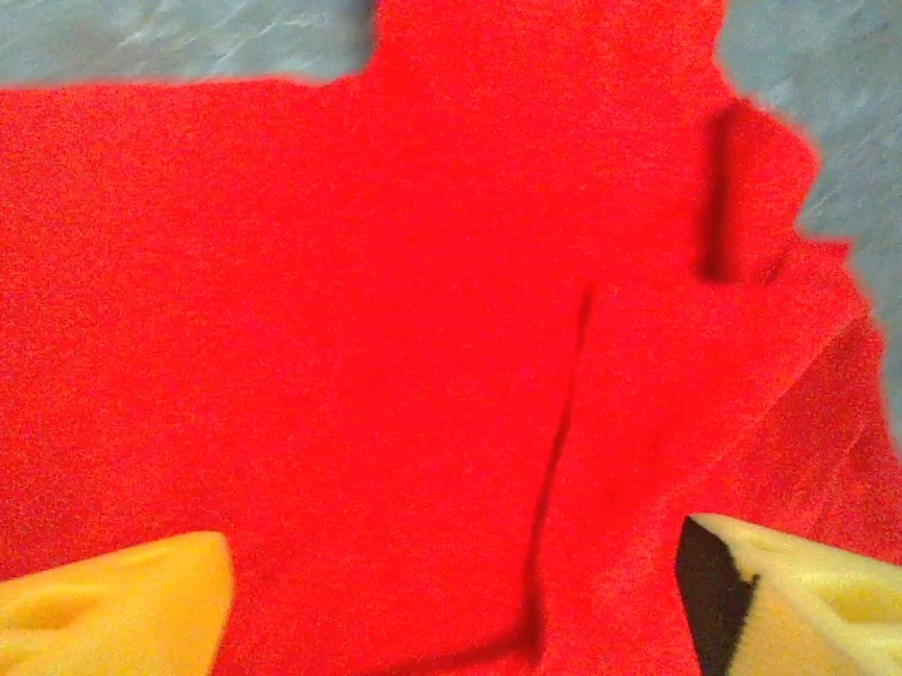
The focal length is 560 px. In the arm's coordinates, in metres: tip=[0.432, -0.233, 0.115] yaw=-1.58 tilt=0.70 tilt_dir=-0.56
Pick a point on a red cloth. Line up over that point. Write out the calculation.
Red cloth: at (296, 334)
Going straight down, the gripper lands at: (339, 482)
Error right in the image ~ -0.014 m
Error up in the image ~ 0.048 m
Image right, in the arm's axes = (cos(yaw), sin(yaw)) = (cos(-1.58), sin(-1.58)) = (-0.009, -1.000)
Image up, in the arm's axes = (-sin(yaw), cos(yaw)) = (1.000, -0.009)
Move = error right * image right + error up * image up = -0.014 * (-0.009, -1.000) + 0.048 * (1.000, -0.009) = (0.048, 0.014) m
Goal = tip + move = (0.432, -0.233) + (0.048, 0.014) = (0.480, -0.219) m
Length of the move = sqrt(0.048**2 + 0.014**2) = 0.050 m
Lined up to begin with (within 0.02 m)? 0.050 >= 0.02, so no
